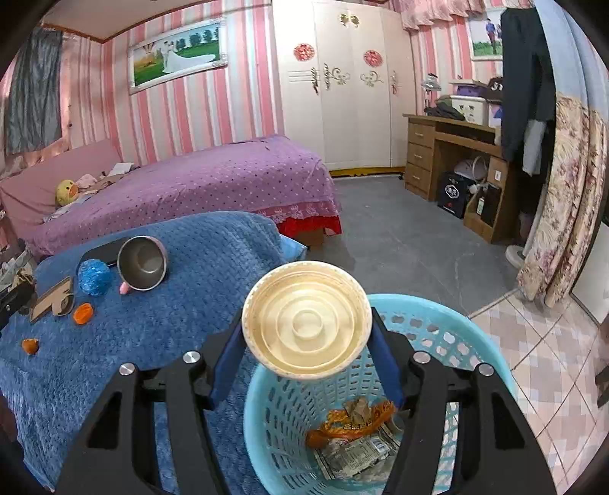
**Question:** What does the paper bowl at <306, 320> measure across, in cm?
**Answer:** 5.6

